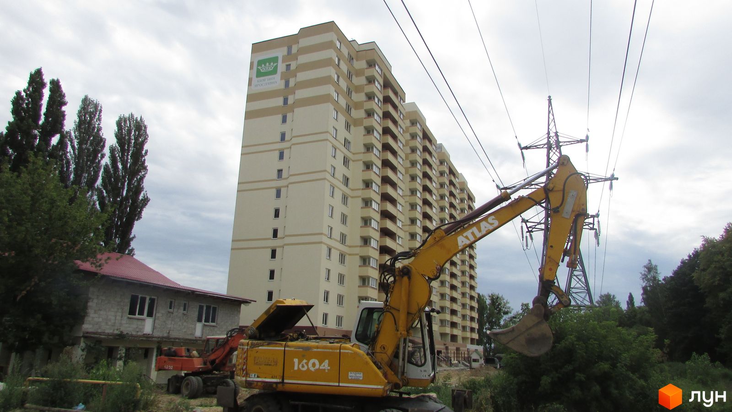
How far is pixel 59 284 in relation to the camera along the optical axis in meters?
23.0

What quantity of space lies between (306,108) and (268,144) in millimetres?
5999

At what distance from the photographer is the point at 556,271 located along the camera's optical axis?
1077 centimetres

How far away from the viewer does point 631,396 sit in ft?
49.5

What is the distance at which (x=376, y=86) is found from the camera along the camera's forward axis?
59688 mm

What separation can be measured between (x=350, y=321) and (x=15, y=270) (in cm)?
3448

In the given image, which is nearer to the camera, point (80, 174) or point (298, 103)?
point (80, 174)

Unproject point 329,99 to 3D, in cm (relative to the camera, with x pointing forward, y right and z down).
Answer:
(5234, -394, -1158)

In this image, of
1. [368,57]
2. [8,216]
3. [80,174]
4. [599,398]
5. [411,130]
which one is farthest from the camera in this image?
[411,130]

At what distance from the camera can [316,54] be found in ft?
175

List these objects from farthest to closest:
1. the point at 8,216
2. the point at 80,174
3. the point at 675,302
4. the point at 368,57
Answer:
the point at 368,57, the point at 675,302, the point at 80,174, the point at 8,216

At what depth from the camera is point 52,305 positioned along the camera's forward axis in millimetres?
22641

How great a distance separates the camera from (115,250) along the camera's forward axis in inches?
1411

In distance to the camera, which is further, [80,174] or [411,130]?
[411,130]

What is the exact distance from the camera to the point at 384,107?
208 feet

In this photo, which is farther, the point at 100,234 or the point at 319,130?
the point at 319,130

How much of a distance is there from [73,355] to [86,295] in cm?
288

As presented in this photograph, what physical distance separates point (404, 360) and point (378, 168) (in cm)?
4960

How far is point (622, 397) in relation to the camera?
14977 mm

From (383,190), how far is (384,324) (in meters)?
50.4

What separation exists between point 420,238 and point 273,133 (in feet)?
101

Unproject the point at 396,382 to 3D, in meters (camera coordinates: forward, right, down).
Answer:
(10.62, 0.68, 3.89)

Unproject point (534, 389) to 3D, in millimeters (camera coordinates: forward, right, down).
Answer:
(16156, 5626, 6146)
